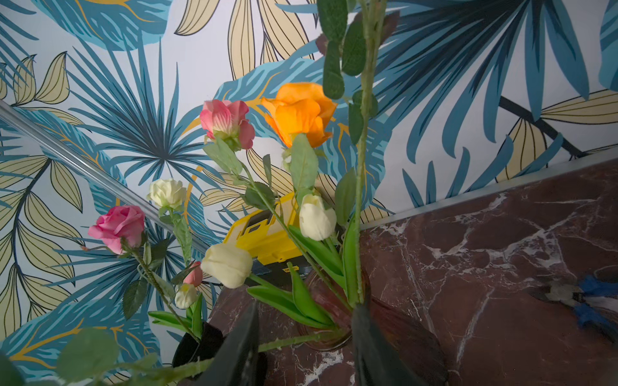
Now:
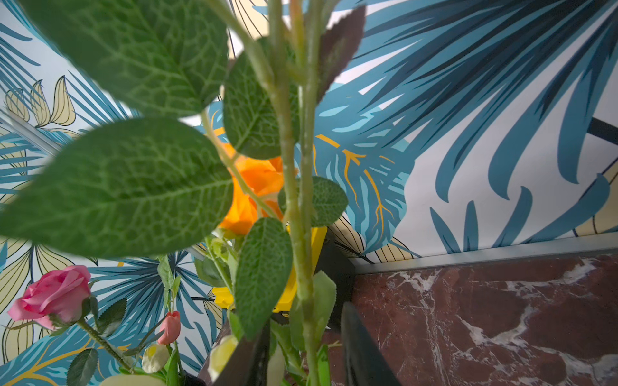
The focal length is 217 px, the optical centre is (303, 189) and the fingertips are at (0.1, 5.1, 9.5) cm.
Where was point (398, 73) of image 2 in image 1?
[383, 62]
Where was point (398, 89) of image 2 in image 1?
[382, 73]
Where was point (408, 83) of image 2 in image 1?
[390, 69]
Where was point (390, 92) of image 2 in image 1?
[377, 75]
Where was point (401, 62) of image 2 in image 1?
[385, 54]
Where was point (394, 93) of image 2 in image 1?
[379, 76]
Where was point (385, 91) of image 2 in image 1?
[373, 75]
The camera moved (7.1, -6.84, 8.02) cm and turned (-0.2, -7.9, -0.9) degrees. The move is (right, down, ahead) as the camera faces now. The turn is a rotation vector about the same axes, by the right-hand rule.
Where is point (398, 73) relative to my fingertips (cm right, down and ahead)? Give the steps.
Same point in image 1: (383, 62)
Lens distortion: small
Without the rotation = (383, 62) rotated by (0.2, 7.9, 0.9) degrees = (421, 54)
Disparity in x = 421 - 398 = 23 px
Pixels from centre = 421 - 303 = 118 px
Depth = (focal length * move right - pixels from centre * move ahead) / disparity = (217 * 7.1 - 118 * 8.02) / 23 = (1540.7 - 946.36) / 23 = 594.34 / 23 = 25.8 cm
Right of the camera: about 11.3 cm
Down from the camera: about -12.9 cm
From the fingertips = (right, down, depth) - fingertips = (11.3, -12.9, 25.8) - (0.1, 5.1, 9.5) = (11.2, -18.0, 16.3) cm
If I closed now, would that point be between the fingertips? no
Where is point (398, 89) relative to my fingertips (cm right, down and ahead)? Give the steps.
Same point in image 1: (382, 73)
Lens distortion: small, but non-square pixels can throw off triangulation
Depth: about 26.9 cm
Right of the camera: about 11.8 cm
Down from the camera: about -11.6 cm
From the fingertips = (right, down, depth) - fingertips = (11.8, -11.6, 26.9) - (0.1, 5.1, 9.5) = (11.7, -16.7, 17.4) cm
If I closed now, would that point be between the fingertips? no
